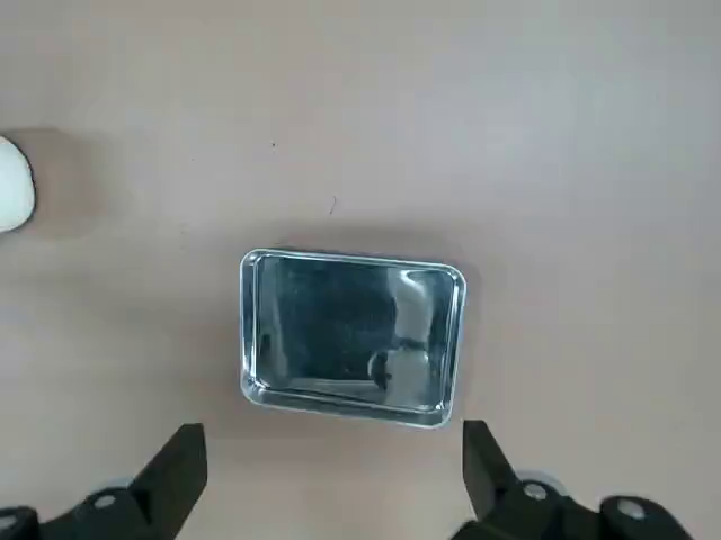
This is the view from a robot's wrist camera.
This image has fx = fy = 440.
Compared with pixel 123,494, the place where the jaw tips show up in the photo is higher.
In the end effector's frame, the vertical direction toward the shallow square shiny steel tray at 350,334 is down.
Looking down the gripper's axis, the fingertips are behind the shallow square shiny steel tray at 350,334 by 0.376 meters.
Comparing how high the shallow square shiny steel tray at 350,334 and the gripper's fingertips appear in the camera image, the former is higher.
